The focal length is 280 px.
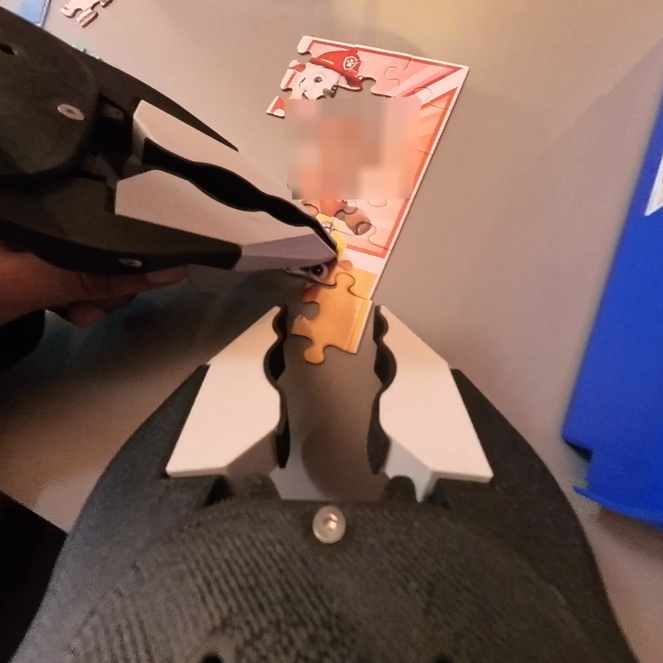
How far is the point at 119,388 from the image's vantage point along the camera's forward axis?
0.167 meters

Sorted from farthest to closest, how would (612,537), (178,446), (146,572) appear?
1. (612,537)
2. (178,446)
3. (146,572)

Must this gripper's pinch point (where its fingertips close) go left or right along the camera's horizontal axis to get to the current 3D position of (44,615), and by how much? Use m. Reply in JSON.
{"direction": "left", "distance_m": 0.044}

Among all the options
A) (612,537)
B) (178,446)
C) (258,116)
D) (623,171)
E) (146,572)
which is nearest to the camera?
(146,572)

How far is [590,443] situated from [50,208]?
200mm

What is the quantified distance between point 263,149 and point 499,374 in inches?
7.89

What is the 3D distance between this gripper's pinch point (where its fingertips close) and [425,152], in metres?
0.113

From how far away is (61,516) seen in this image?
157 mm

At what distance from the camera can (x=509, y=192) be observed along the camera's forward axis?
0.159 m

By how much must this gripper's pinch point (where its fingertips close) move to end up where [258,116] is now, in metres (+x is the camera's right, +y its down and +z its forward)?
(-0.050, -0.134, 0.039)

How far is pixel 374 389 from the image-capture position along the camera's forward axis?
14.9cm

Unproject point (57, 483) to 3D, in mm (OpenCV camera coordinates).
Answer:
(-158, 88, 161)

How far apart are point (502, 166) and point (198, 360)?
212mm

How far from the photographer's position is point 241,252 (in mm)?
110

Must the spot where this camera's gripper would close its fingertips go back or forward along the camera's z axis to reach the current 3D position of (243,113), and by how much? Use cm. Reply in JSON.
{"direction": "forward", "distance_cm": 4.1}

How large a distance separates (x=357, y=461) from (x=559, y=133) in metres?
0.218

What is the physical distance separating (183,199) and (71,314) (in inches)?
3.25

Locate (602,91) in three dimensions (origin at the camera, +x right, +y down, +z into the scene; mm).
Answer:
(158, -140, 162)

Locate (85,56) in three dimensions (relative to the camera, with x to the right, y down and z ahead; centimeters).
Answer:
(-9.1, -10.2, 10.3)

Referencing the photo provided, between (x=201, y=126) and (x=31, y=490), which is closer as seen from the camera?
(x=201, y=126)

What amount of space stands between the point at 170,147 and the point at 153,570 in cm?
13.1

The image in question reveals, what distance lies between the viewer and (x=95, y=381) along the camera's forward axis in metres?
0.170

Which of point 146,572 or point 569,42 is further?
point 569,42

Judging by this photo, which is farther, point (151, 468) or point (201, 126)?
point (201, 126)

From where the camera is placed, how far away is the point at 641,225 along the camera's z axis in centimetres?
13.1

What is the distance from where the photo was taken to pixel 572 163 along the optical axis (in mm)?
157

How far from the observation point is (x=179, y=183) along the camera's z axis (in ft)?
0.341
